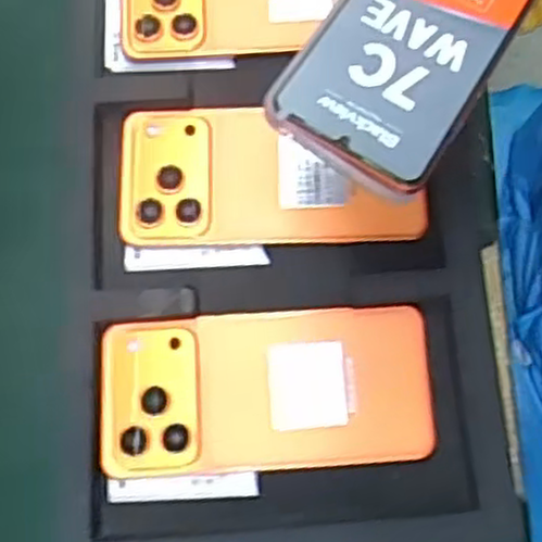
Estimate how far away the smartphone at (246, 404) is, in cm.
40.4
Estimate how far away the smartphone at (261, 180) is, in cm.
43.4
